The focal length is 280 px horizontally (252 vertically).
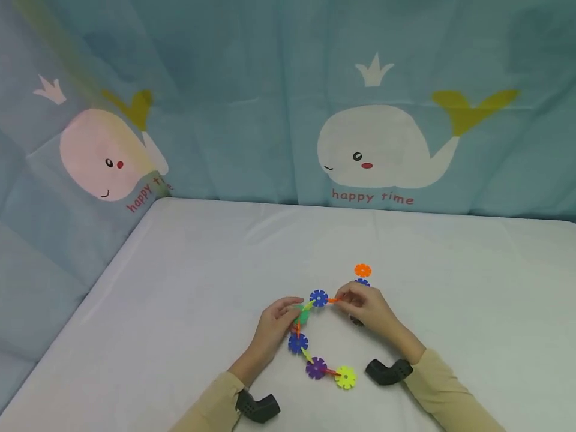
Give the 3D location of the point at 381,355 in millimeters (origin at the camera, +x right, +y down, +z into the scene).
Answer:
(146, 241, 433)

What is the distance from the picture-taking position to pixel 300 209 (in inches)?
28.06

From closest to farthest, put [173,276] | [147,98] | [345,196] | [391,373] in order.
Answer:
[391,373] < [147,98] < [173,276] < [345,196]

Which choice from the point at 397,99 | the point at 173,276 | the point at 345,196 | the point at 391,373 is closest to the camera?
the point at 391,373

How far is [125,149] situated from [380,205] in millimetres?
620

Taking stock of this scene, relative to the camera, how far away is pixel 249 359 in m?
0.413

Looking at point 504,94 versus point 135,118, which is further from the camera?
point 135,118

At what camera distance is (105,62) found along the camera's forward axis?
469 mm

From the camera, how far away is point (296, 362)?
44.7 centimetres

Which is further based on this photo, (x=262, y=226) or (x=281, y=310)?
(x=262, y=226)

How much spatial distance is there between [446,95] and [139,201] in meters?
0.696

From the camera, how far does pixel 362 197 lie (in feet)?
2.138

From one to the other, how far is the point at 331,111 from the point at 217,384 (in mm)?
507

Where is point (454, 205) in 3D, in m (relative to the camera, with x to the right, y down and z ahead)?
(0.379, -0.026, 0.635)

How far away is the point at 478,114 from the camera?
44.2 centimetres

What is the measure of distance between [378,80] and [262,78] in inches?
7.27

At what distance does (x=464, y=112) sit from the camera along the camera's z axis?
0.444 metres

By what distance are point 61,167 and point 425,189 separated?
2.361 feet

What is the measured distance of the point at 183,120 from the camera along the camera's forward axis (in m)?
0.540

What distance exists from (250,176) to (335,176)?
194 millimetres

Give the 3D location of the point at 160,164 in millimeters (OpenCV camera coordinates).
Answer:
(-296, -132, 647)

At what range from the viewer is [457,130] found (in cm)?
47.4
